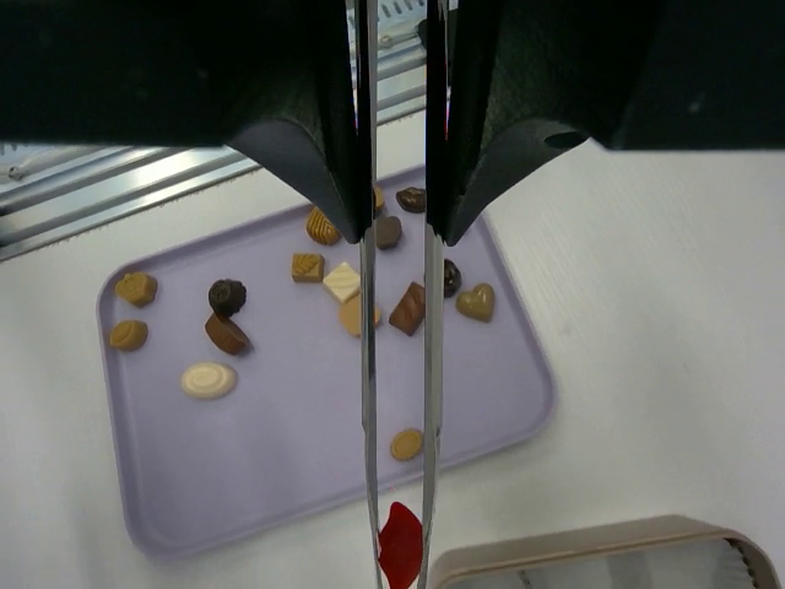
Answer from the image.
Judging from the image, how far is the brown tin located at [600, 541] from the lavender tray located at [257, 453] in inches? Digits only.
8.9
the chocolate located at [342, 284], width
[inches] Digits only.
1.0
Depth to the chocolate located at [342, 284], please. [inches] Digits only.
14.0
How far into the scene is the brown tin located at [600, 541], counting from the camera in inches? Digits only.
10.9
